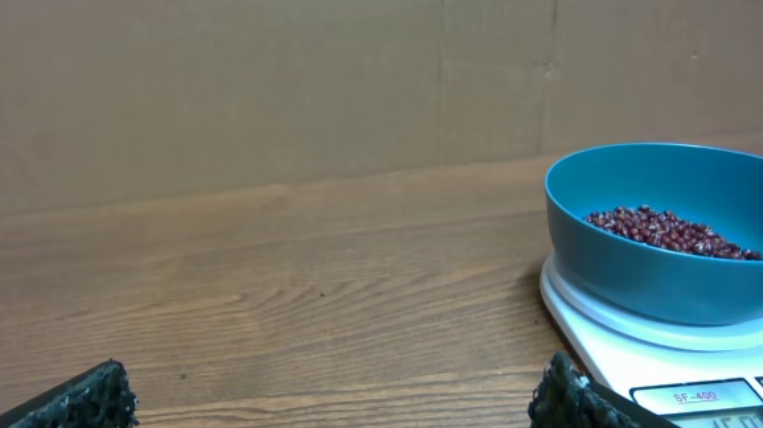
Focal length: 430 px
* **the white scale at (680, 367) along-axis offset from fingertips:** 5.0in
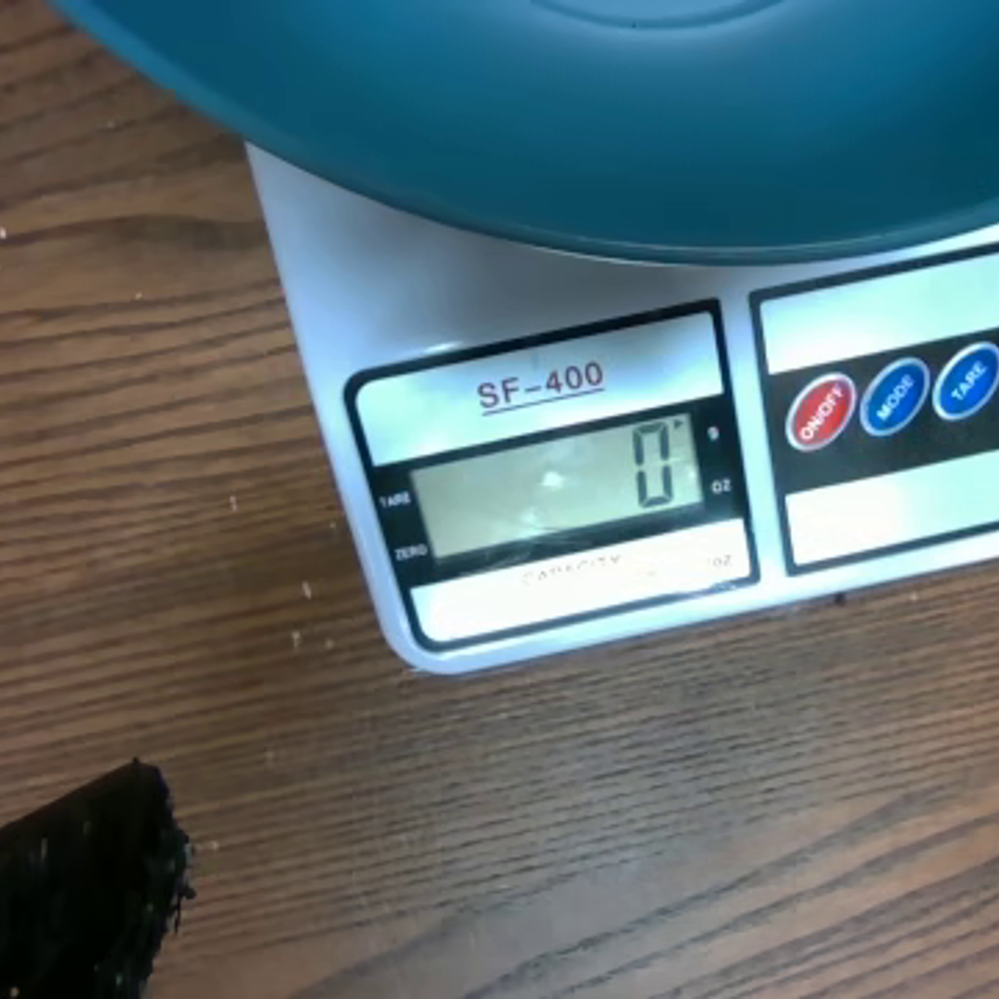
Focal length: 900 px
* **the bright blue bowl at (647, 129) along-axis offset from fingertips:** 2.4in
